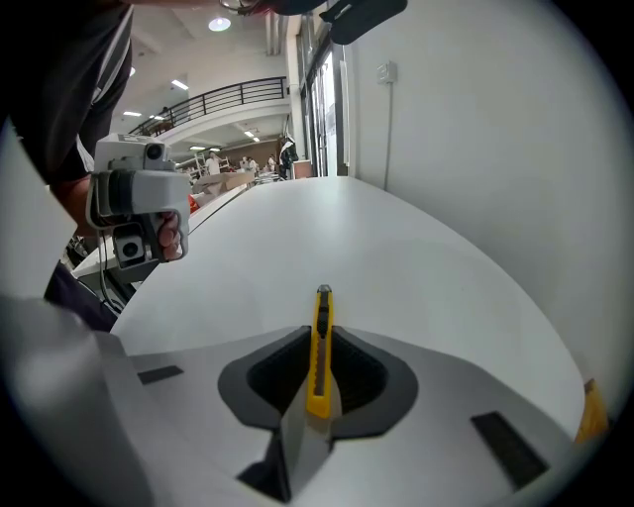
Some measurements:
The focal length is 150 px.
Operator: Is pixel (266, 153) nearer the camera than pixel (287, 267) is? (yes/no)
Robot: No
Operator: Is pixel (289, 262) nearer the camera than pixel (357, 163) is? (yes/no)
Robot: Yes
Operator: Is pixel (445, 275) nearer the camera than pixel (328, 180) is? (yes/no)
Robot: Yes
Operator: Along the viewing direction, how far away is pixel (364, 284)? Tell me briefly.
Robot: Roughly 176 mm.
